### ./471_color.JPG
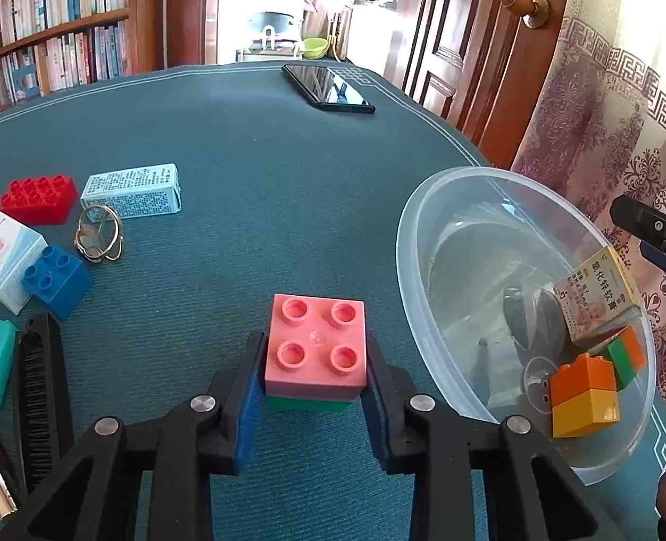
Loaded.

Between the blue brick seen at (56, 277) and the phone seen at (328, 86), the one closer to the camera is the blue brick.
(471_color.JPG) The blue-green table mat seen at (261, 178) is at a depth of 23 cm.
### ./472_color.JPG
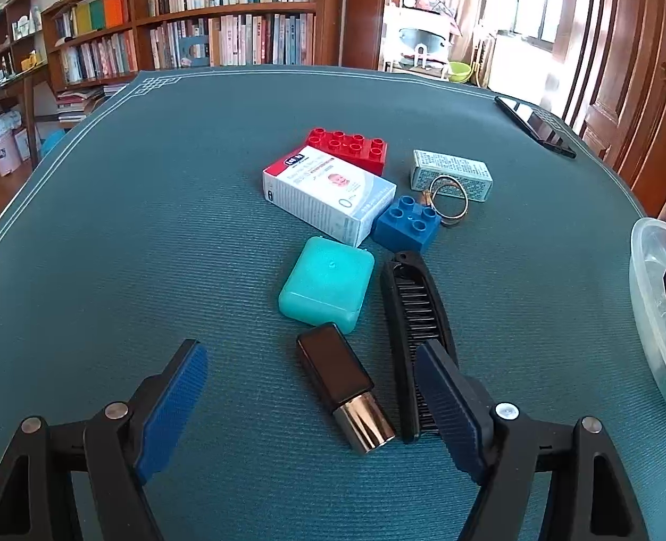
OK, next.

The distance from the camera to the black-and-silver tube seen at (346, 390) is 12 cm.
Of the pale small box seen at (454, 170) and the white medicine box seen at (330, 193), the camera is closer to the white medicine box.
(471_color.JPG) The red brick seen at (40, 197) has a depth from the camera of 15 cm.
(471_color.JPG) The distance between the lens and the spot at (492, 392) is 15 cm.
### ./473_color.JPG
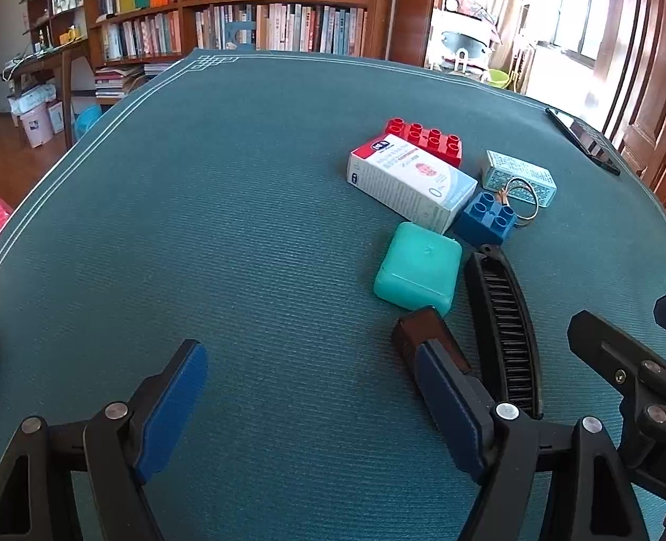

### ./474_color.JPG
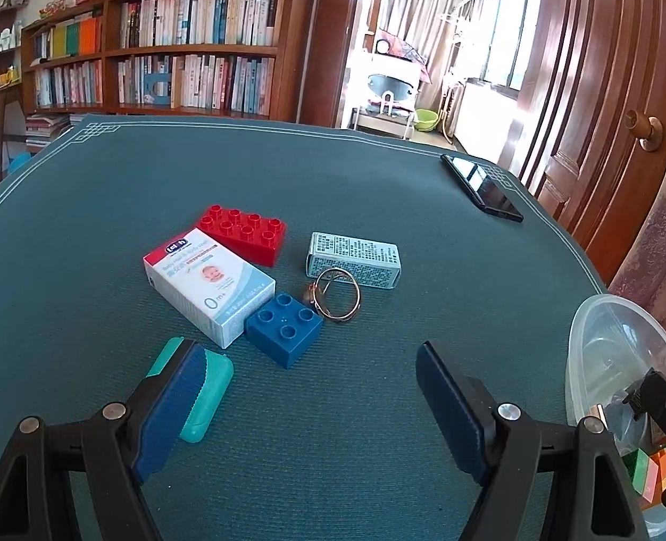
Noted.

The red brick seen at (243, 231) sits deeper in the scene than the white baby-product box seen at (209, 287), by 5 cm.
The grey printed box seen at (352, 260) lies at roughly 22 cm from the camera.
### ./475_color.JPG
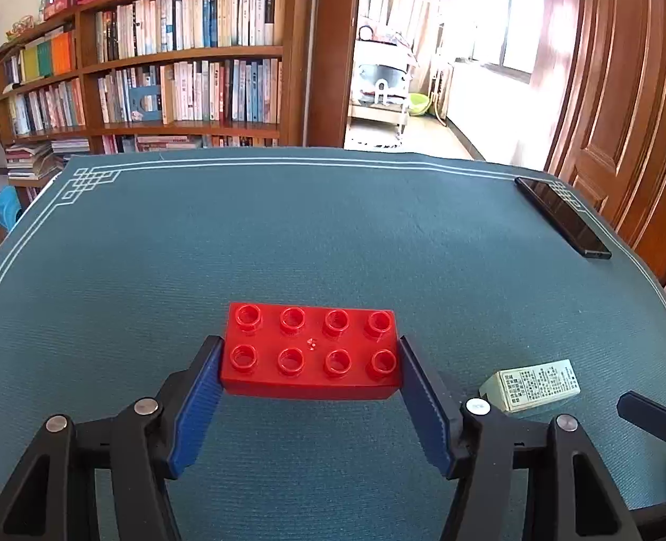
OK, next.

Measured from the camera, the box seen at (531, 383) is 15 cm away.
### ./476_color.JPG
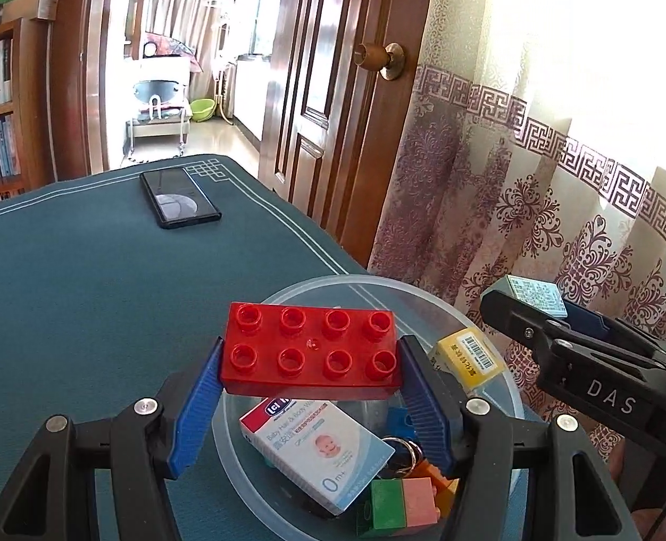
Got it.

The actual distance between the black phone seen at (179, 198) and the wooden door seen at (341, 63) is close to 52 cm.
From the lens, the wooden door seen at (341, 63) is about 65 cm away.
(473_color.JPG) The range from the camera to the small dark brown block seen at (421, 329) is 13 cm.
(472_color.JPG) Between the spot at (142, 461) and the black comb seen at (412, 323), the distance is 13 cm.
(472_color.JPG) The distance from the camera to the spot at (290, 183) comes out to 19 cm.
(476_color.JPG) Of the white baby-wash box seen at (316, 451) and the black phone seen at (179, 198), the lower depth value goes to the white baby-wash box.
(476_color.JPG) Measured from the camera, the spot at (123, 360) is 20 cm away.
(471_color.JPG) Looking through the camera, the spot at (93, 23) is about 58 cm away.
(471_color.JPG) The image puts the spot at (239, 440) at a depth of 7 cm.
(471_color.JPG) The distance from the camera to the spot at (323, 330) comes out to 10 cm.
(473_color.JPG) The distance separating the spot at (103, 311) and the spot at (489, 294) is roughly 20 cm.
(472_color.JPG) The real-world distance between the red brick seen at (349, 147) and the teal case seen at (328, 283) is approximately 12 cm.
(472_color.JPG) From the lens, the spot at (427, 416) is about 12 cm away.
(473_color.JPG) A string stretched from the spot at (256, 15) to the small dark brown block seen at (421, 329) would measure 129 cm.
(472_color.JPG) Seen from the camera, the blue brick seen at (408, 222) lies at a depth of 19 cm.
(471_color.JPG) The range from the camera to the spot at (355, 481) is 12 cm.
